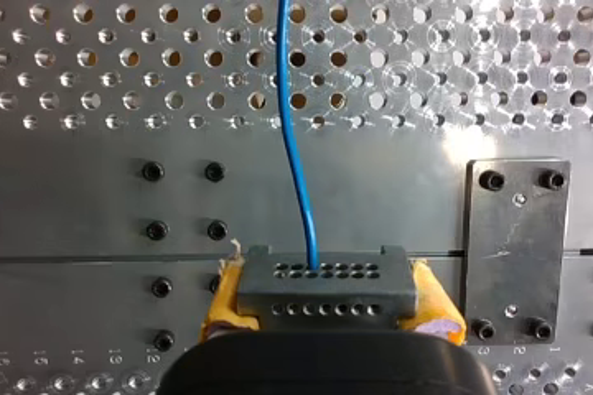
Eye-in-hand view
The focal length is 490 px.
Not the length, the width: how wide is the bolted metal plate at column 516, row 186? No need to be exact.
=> A gripper closing on the bolted metal plate at column 516, row 186 needs an opening of about 5 centimeters.
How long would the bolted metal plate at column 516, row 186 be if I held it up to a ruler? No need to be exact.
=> End to end, the bolted metal plate at column 516, row 186 spans about 10 centimeters.
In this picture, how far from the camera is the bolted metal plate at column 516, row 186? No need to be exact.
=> Seen from the camera, the bolted metal plate at column 516, row 186 lies at a depth of 25 centimeters.
